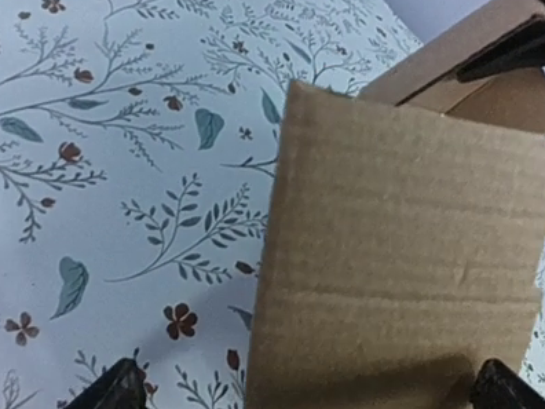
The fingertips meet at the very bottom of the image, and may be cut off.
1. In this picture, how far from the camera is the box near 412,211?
about 3.4 in
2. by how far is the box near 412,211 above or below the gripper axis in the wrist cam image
up: 1.6 in
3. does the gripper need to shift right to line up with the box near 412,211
yes
